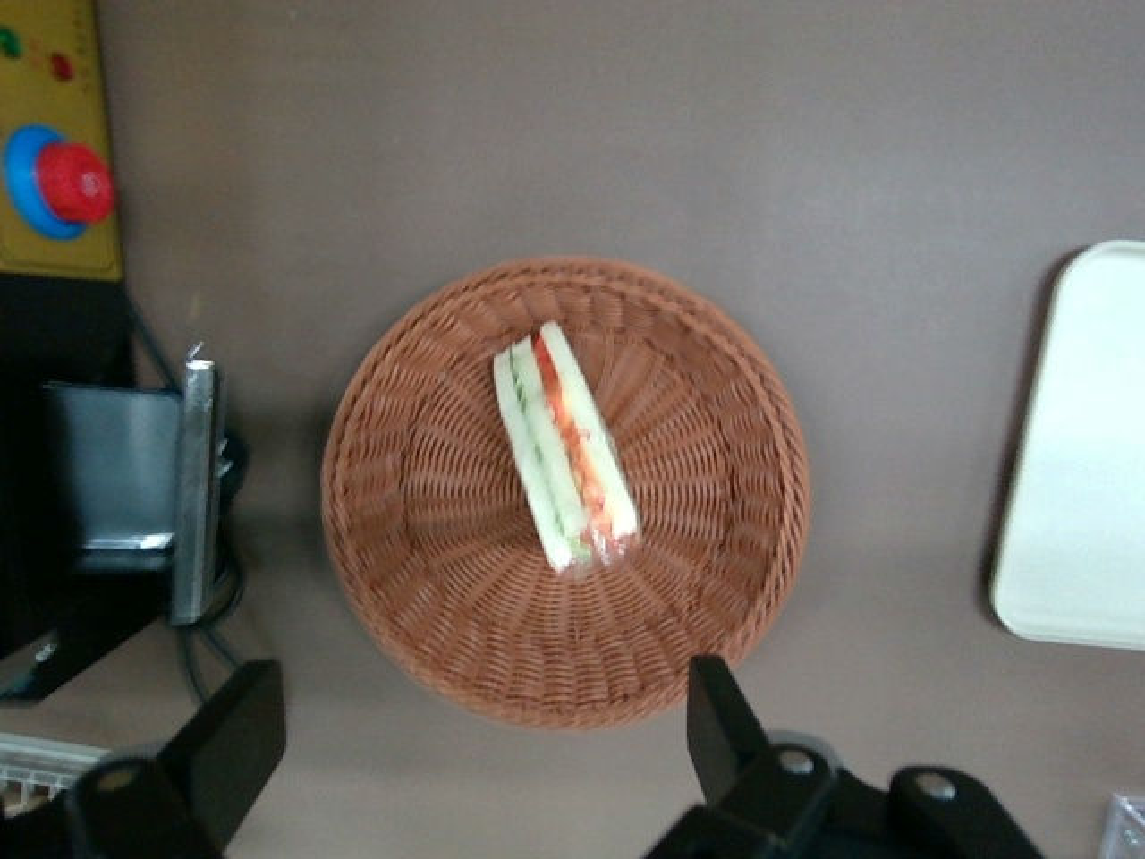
In the frame, which way do you look from the sandwich at column 564, row 448 to find the basket at column 714, row 591: down or up?
Answer: Down.
Does the basket at column 714, row 591 have a width smaller than 5 inches? Yes or no?
Answer: No.
